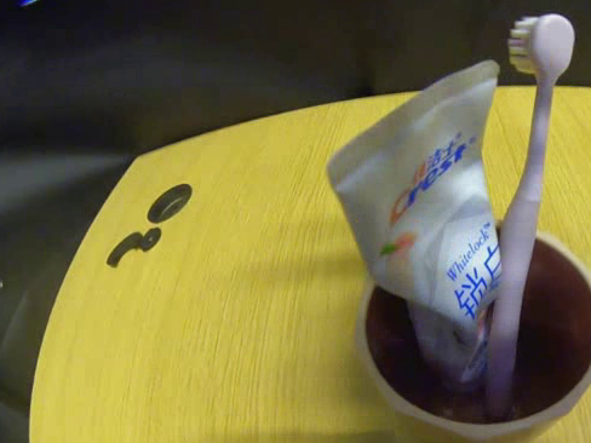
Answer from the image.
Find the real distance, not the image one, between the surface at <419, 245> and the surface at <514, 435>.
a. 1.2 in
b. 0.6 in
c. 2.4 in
c
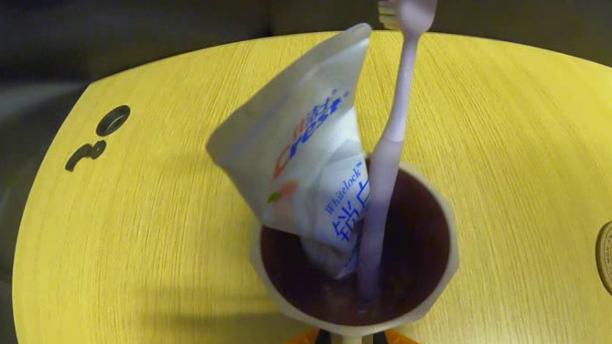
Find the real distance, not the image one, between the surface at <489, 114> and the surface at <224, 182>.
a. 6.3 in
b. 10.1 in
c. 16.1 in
b
